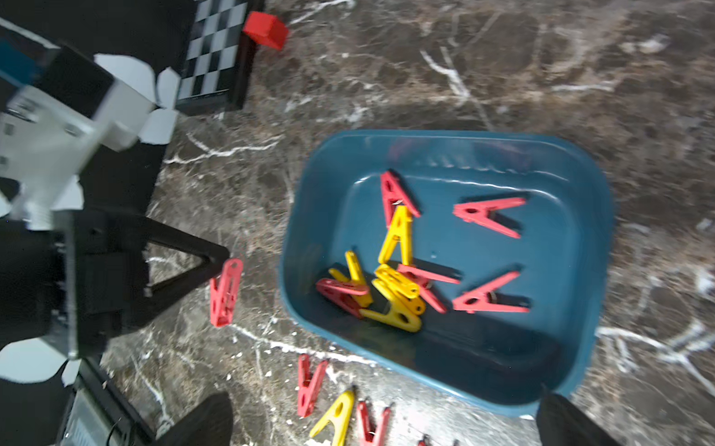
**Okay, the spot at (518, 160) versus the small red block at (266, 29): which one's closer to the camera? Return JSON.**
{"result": "spot at (518, 160)"}

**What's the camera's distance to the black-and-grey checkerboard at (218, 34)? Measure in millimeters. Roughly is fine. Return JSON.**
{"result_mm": 500}

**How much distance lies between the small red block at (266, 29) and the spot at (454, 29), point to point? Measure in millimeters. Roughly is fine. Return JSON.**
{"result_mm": 262}

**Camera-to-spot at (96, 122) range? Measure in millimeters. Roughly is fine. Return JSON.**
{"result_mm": 181}

